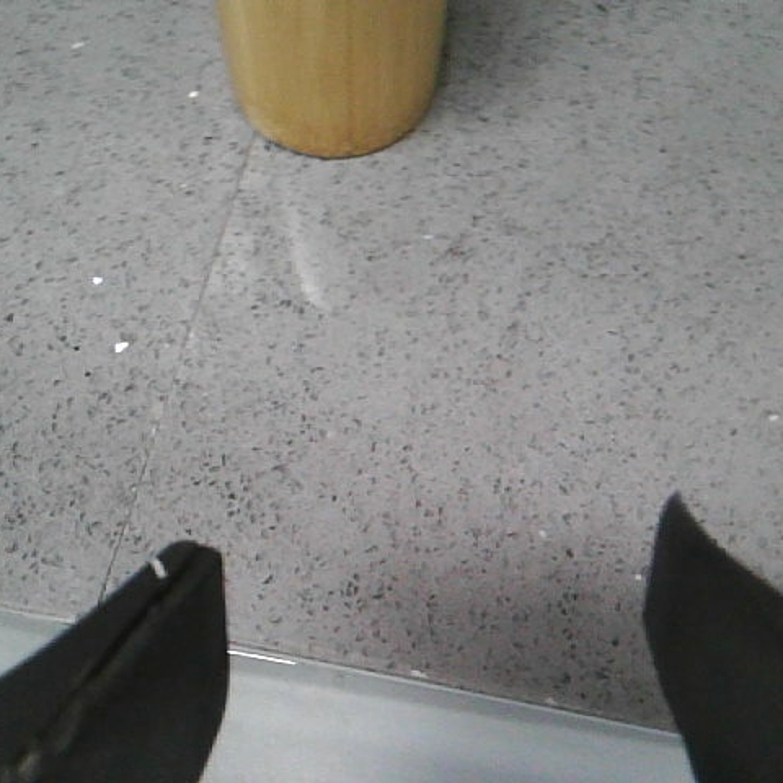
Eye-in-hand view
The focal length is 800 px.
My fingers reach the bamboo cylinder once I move 32 mm left, 70 mm up and 185 mm forward.
